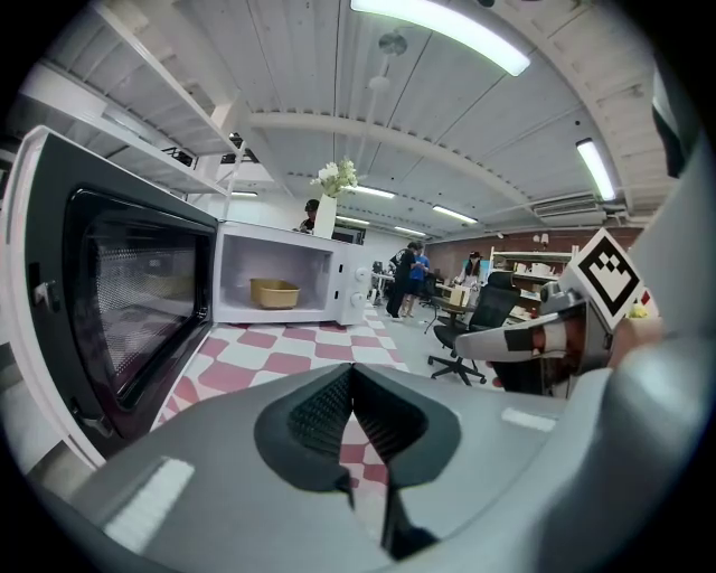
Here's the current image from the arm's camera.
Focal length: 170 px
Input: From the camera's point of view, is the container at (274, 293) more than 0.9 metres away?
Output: no
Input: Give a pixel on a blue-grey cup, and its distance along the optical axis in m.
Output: blue-grey cup not found
